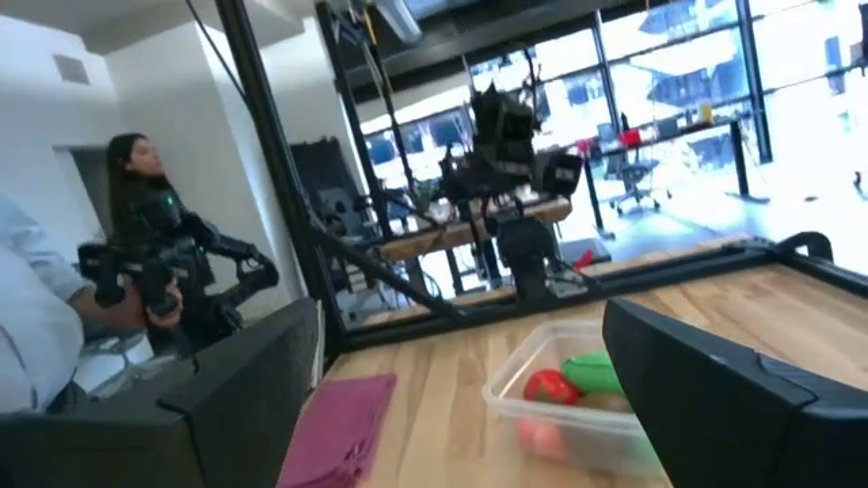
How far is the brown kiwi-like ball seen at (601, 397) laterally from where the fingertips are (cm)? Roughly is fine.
right by 14
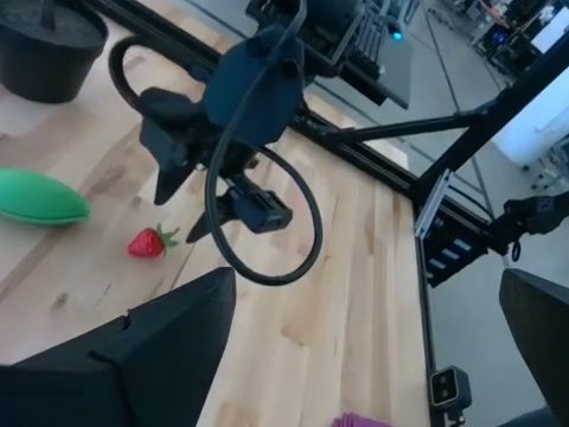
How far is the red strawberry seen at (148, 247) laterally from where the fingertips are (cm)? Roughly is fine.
left by 21
